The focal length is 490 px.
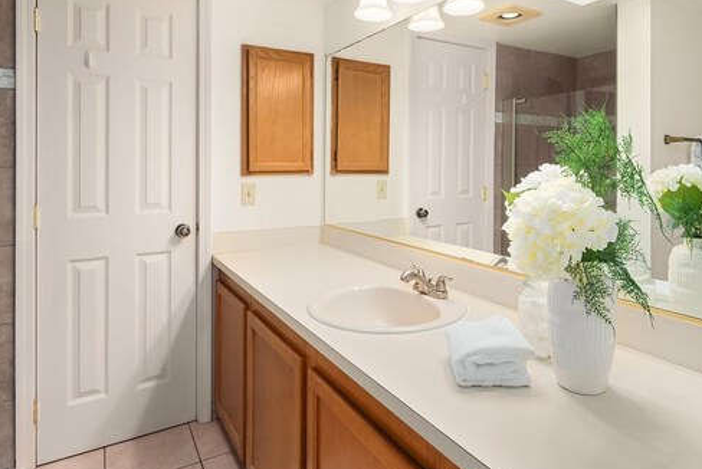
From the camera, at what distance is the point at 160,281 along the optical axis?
232 centimetres

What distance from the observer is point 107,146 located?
7.13ft

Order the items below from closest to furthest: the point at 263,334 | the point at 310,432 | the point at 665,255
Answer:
the point at 665,255 → the point at 310,432 → the point at 263,334

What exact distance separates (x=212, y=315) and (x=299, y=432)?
1.22m

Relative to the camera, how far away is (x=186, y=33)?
2282 millimetres

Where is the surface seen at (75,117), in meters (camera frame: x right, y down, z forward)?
(-1.13, -0.48, 2.10)

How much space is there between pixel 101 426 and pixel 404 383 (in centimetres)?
187

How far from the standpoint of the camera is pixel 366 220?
2325mm

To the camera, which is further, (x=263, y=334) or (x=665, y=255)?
(x=263, y=334)

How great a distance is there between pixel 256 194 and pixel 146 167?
50cm

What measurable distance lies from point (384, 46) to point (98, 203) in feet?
4.63

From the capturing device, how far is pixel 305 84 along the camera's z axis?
8.25ft

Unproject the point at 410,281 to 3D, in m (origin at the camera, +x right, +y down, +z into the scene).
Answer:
(0.20, 0.16, 1.61)

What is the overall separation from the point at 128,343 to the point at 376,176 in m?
1.35

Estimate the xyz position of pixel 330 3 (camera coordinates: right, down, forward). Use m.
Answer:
(-0.10, -1.17, 2.49)

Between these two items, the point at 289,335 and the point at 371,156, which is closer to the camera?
the point at 289,335

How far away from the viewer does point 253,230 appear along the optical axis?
8.09ft

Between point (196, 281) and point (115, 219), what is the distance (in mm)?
444

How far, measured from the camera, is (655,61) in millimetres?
1062

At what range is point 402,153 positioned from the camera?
6.86 ft

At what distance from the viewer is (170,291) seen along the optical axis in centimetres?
234

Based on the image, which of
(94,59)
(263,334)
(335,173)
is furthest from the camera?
(335,173)

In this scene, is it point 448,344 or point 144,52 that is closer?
point 448,344
